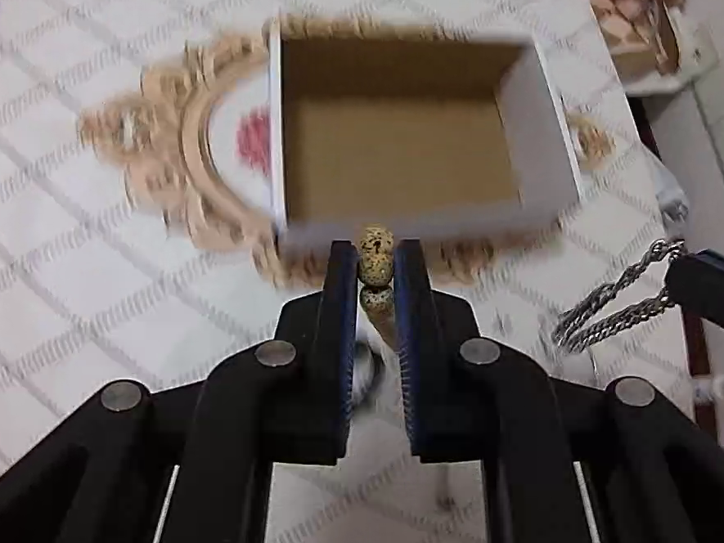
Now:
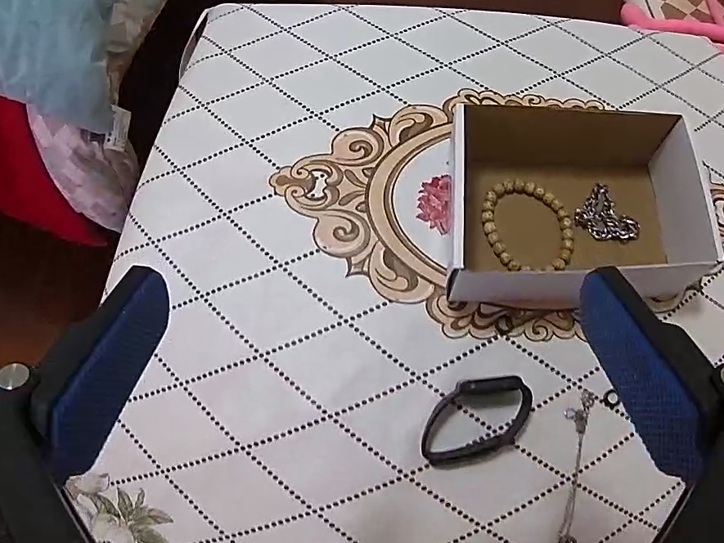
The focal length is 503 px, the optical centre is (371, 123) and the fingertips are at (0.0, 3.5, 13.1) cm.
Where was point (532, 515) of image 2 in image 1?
[403, 477]
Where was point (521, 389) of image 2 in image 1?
[369, 348]
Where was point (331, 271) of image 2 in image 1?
[146, 224]
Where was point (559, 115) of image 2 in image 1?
[392, 40]
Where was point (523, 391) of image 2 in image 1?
[372, 350]
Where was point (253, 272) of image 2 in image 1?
[63, 232]
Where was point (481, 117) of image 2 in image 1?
[301, 41]
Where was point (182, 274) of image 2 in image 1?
out of view
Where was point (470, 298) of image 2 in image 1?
[300, 246]
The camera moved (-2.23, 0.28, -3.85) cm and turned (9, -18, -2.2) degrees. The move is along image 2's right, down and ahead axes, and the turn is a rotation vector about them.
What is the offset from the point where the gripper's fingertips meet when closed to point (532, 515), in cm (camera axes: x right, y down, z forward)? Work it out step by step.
Same point in image 1: (403, 477)
Lens distortion: too large to triangulate
Depth by eye ≈ 23.3 cm
Right of the camera ≈ 10.2 cm
Down from the camera ≈ 24.8 cm
Offset = (right, down, depth) − fingertips = (10.2, 24.8, 23.3) − (0.0, 3.5, 13.1) = (10.2, 21.3, 10.2) cm
Between the fingers? no
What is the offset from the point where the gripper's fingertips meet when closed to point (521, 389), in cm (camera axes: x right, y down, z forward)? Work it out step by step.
Same point in image 1: (369, 348)
Lens distortion: too large to triangulate
Depth by eye ≈ 27.5 cm
Right of the camera ≈ 9.5 cm
Down from the camera ≈ 16.8 cm
Offset = (right, down, depth) − fingertips = (9.5, 16.8, 27.5) − (0.0, 3.5, 13.1) = (9.5, 13.3, 14.4) cm
Between the fingers? no
